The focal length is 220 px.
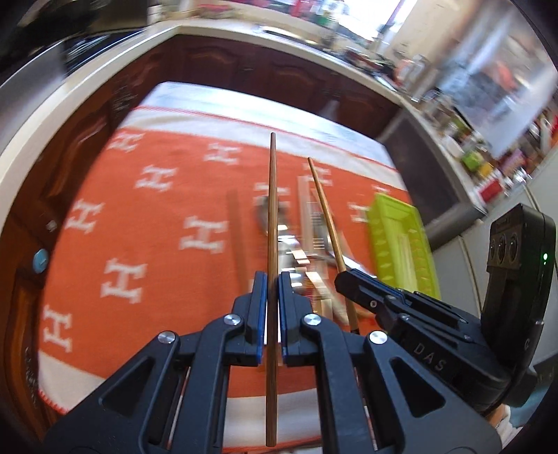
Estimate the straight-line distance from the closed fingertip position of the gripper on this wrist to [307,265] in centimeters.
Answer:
14.5

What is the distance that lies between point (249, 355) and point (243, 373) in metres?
0.164

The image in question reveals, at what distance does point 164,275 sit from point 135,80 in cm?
57.9

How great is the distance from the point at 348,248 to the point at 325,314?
0.117 m

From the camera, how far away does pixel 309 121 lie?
1.630 ft

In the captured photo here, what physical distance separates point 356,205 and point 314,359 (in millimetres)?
349

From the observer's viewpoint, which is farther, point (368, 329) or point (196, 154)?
point (196, 154)

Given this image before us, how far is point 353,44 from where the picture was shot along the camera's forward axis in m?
0.980

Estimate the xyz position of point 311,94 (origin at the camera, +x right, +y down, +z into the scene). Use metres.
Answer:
(0.173, -0.561, 0.833)

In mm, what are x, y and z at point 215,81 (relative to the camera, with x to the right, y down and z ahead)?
(-239, -578, 742)

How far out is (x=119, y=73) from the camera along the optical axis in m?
0.316

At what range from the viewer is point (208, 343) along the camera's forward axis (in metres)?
0.064

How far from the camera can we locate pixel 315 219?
0.321 metres

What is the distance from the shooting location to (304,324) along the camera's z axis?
76mm

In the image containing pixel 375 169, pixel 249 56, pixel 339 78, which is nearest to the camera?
pixel 375 169

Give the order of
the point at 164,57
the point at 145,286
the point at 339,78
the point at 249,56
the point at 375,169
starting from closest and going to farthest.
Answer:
the point at 145,286 → the point at 375,169 → the point at 164,57 → the point at 249,56 → the point at 339,78

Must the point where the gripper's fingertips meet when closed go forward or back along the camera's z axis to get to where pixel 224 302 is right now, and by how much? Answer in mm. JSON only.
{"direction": "forward", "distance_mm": 89}

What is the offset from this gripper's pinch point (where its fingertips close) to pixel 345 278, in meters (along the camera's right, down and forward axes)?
(0.053, 0.008, 0.016)

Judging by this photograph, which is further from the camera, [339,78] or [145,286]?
[339,78]

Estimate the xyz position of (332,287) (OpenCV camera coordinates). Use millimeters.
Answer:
(80, 90, 270)

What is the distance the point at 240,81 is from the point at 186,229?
776 mm

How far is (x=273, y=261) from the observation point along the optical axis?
133mm

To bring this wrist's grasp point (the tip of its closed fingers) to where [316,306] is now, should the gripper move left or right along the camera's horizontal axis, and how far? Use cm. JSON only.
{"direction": "right", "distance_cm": 5.3}

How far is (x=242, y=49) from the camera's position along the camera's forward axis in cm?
62.8

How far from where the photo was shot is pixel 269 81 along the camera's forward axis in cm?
77.1

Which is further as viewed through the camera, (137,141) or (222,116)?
(222,116)

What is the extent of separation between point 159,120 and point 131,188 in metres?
0.164
